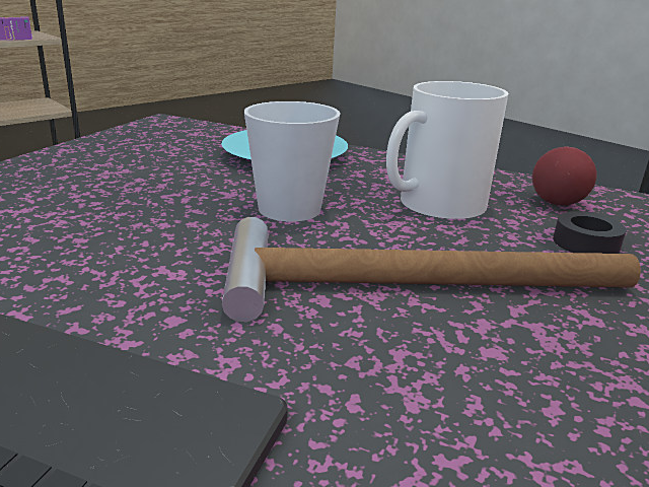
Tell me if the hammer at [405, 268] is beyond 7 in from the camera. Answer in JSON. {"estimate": true}
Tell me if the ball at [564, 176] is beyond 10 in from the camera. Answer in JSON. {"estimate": true}
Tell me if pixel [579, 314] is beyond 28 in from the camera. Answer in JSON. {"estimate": false}
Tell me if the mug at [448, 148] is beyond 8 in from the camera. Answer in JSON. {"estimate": true}
